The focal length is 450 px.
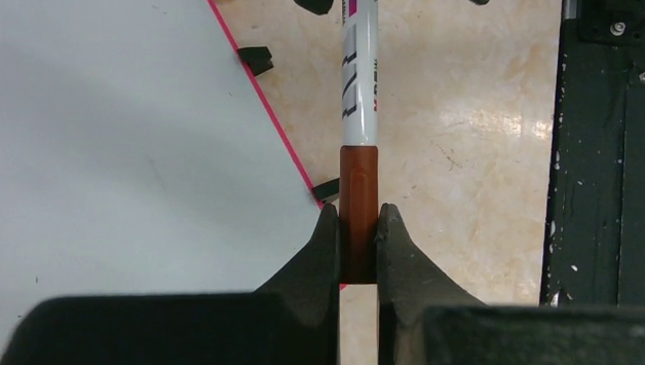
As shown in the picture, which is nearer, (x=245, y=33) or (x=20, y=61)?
(x=20, y=61)

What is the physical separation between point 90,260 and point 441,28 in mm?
356

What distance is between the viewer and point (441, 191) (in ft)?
1.33

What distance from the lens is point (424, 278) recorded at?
0.283 ft

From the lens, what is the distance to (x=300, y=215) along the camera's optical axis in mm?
367

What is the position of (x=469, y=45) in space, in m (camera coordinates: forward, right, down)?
(0.421, 0.146, -0.135)

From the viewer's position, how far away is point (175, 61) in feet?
1.19

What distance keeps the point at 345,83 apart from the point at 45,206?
207mm

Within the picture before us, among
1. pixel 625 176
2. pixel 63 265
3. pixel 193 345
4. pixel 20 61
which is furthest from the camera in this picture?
pixel 625 176

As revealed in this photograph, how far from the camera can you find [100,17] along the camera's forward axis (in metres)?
0.33

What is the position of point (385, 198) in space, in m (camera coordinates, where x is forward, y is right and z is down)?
(0.411, 0.059, 0.015)

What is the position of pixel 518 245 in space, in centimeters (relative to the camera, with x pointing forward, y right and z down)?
(39.4, 17.9, 5.8)

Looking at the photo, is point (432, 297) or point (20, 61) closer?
point (432, 297)

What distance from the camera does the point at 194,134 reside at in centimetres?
33.8

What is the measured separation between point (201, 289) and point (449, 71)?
11.65 inches

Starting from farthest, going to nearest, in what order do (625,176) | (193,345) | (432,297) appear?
(625,176), (432,297), (193,345)

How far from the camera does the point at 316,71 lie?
1.415ft

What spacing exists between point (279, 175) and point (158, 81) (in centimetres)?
11.7

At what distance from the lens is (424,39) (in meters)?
0.43

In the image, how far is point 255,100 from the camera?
1.310 ft

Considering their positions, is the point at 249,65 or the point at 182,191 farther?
the point at 249,65

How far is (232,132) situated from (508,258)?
26.7cm

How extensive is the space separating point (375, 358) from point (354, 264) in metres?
0.31
